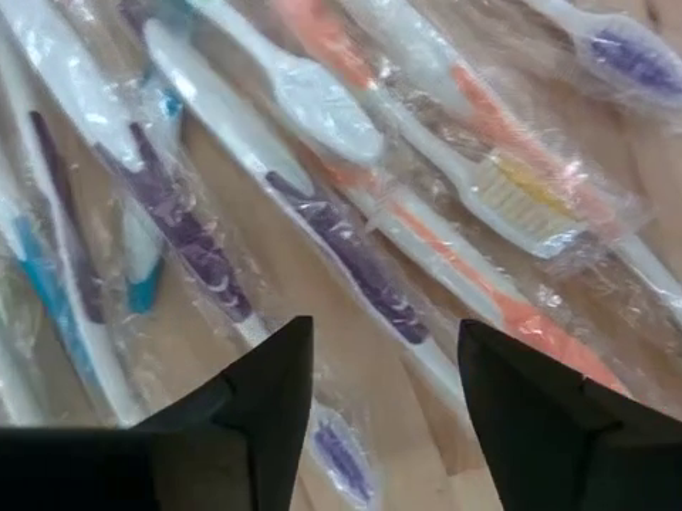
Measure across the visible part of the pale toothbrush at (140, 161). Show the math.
Physical size ≈ 1.3 cm
Edges: (119, 178), (155, 151)
Apparent size = √((155 − 119)² + (178 − 151)²) = 45 px
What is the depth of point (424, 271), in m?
0.130
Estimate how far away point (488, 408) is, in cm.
8.8
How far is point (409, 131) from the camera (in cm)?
12.3
